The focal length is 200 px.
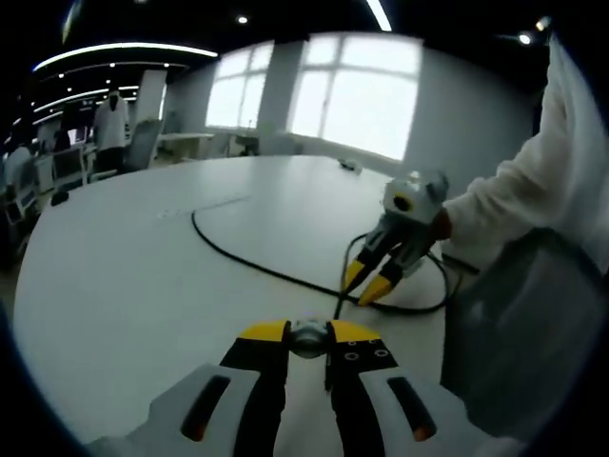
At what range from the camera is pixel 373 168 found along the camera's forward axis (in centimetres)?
226.8

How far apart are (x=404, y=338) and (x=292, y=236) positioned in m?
0.29

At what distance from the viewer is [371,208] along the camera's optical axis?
716 millimetres

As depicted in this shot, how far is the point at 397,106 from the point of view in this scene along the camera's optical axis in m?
1.85

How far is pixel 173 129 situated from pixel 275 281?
5730 millimetres

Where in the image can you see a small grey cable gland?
(308,334)

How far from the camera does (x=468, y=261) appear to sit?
1.85m

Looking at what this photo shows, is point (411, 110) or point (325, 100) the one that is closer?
point (411, 110)

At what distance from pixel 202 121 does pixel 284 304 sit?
469.7 centimetres

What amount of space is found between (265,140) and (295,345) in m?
1.58

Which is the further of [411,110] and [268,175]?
[411,110]

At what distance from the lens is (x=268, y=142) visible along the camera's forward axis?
1.47m

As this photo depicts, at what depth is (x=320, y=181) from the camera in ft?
3.09

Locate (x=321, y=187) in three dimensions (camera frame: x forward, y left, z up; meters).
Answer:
(0.845, -0.059, 0.186)

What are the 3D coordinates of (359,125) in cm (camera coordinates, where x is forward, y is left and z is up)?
(218.6, -64.0, 130.1)

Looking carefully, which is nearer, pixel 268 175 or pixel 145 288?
pixel 145 288

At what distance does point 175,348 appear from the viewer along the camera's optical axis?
0.15 meters

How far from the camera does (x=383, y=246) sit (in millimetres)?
261
